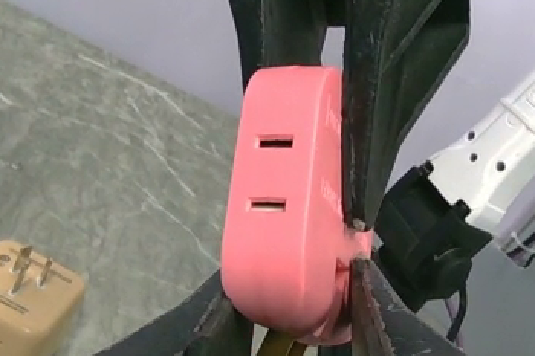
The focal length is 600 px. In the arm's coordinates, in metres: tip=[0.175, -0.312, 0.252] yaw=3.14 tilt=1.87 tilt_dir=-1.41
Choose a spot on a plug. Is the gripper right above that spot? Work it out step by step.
Plug: at (3, 312)
Going straight down, the gripper lands at: (302, 268)
Error right in the picture ~ -0.088 m
Error up in the picture ~ 0.107 m, after correcting for the viewing angle (in raw pixels, the point is below the landing spot)
Picture right, in the arm's axes = (cos(yaw), sin(yaw)) = (cos(3.14), sin(3.14)) = (-1.000, 0.002)
Picture up, in the arm's axes = (-sin(yaw), cos(yaw)) = (-0.002, -1.000)
Move = error right * picture right + error up * picture up = -0.088 * (-1.000, 0.002) + 0.107 * (-0.002, -1.000) = (0.088, -0.107) m
Goal = tip + move = (0.175, -0.312) + (0.088, -0.107) = (0.263, -0.419) m
Distance to move = sqrt(0.088**2 + (-0.107)**2) = 0.139 m
Lined up (within 0.02 m)? 0.139 >= 0.02, so no
